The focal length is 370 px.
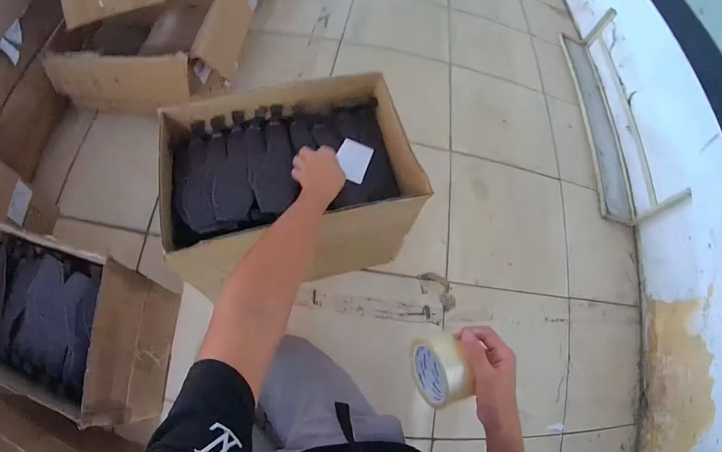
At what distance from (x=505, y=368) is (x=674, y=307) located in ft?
2.94

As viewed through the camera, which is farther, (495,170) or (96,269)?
(495,170)

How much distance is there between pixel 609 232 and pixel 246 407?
48.70 inches

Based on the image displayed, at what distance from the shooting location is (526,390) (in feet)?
2.74

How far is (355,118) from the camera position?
73.4cm

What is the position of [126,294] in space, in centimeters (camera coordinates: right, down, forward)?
(-42.4, 11.6, 55.8)

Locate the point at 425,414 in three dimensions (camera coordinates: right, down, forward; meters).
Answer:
(0.151, 0.449, 0.793)

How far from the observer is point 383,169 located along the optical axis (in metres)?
0.71

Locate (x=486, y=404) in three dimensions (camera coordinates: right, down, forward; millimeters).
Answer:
(151, 216, 392)

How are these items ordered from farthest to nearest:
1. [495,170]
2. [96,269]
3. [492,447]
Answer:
1. [495,170]
2. [96,269]
3. [492,447]

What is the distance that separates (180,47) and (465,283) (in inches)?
38.41

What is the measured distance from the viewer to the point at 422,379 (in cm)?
47.7

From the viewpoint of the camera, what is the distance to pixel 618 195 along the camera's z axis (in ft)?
3.52

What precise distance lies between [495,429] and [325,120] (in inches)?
24.12

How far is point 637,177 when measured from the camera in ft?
3.52

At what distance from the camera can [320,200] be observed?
20.70 inches

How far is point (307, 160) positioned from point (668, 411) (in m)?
1.24

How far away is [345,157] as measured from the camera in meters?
0.70

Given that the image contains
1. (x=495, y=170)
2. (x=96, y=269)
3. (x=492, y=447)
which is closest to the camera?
(x=492, y=447)

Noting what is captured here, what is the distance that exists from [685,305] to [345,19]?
152.1 centimetres

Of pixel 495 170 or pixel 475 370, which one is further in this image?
pixel 495 170

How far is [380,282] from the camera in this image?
90.0cm
